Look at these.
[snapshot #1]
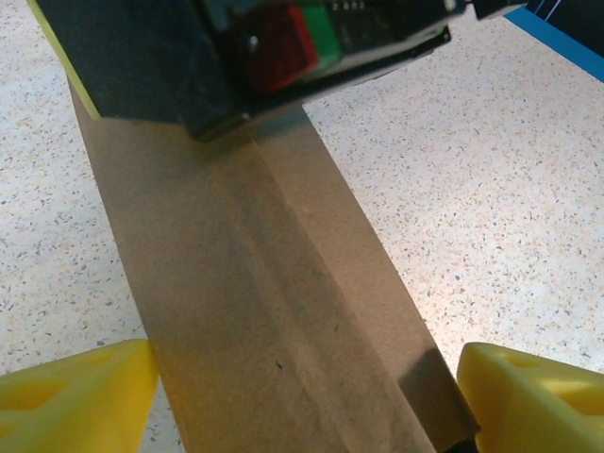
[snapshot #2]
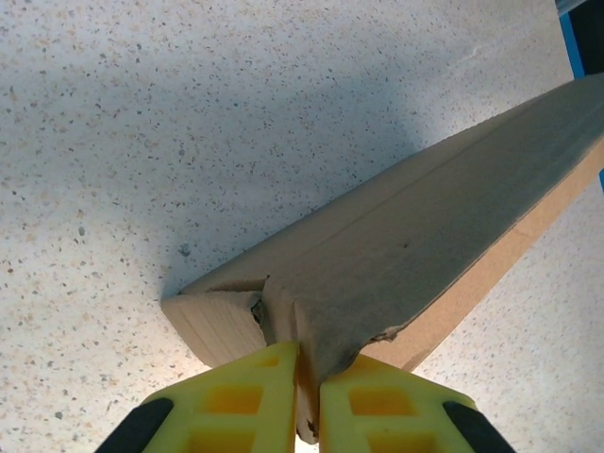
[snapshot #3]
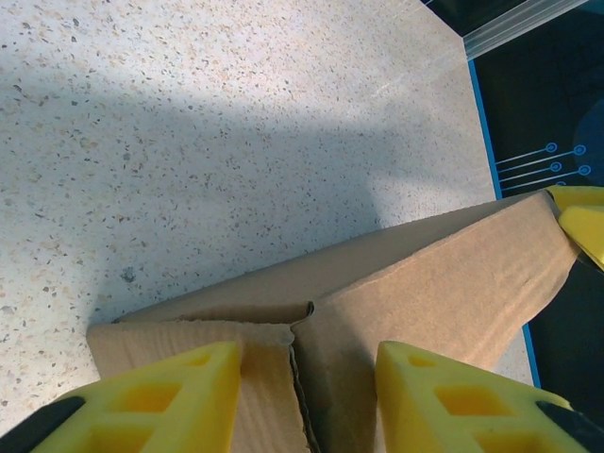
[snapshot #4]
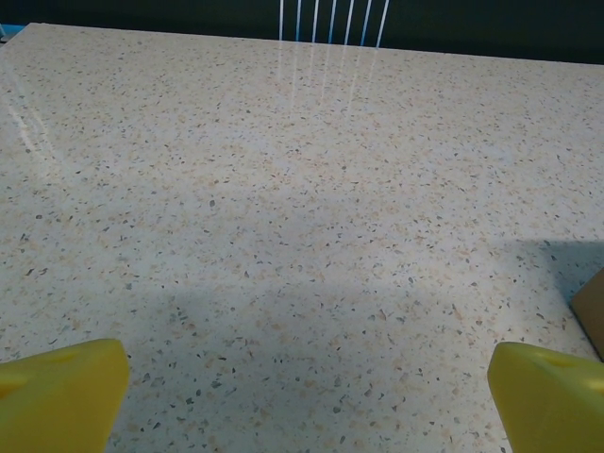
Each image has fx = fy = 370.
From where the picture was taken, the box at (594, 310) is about 18.2 cm away.
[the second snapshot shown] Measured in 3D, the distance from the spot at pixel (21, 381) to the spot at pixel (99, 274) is 6.8 cm.
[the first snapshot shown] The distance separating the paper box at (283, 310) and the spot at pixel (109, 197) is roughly 6.6 cm.
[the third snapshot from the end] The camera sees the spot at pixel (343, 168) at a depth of 33.5 cm.
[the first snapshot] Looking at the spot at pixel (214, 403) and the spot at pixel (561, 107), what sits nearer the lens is the spot at pixel (214, 403).
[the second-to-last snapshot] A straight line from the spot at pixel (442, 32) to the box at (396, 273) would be 66.8 cm long.
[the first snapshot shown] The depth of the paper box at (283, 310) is 8.4 cm.
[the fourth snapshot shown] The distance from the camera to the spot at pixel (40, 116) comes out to 27.4 cm.
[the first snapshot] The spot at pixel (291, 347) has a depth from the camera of 8.3 cm.
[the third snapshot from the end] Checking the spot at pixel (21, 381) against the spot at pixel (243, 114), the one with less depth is the spot at pixel (21, 381).
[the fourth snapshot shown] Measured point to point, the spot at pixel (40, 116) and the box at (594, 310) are 37.7 cm apart.
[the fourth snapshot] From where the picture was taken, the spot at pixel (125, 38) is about 36.9 cm away.
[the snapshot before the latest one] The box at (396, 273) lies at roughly 12.3 cm from the camera.
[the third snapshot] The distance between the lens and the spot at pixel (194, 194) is 24.9 cm.
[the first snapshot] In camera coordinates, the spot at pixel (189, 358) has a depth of 9.2 cm.
